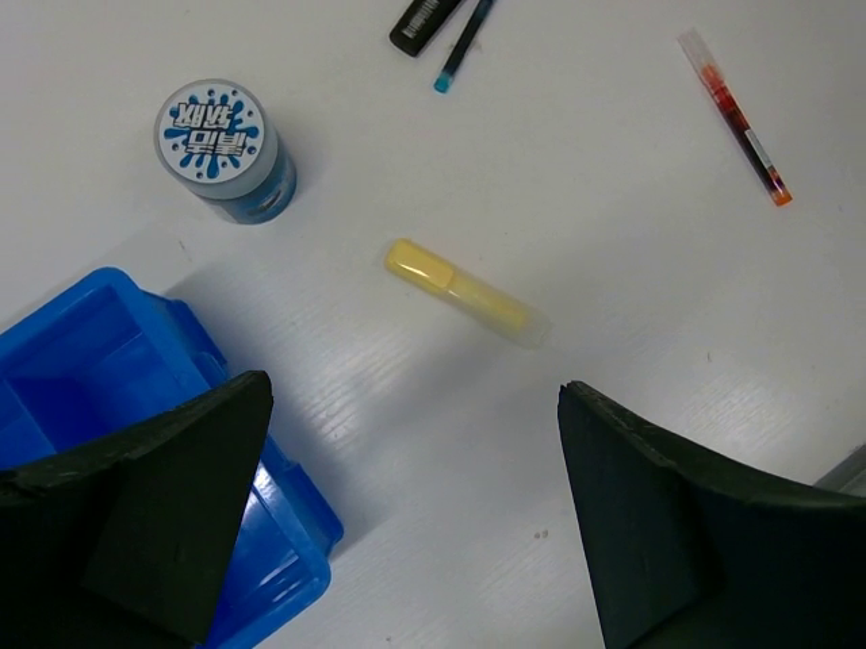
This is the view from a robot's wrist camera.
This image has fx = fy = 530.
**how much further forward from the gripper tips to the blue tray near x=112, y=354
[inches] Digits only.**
4.7

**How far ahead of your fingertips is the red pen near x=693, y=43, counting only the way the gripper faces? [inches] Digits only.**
12.6

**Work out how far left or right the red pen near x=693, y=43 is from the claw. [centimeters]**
19.1 right

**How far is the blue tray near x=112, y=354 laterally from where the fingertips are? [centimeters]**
20.1 left

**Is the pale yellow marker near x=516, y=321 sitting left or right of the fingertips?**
right

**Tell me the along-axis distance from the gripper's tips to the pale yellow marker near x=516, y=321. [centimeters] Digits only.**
14.2

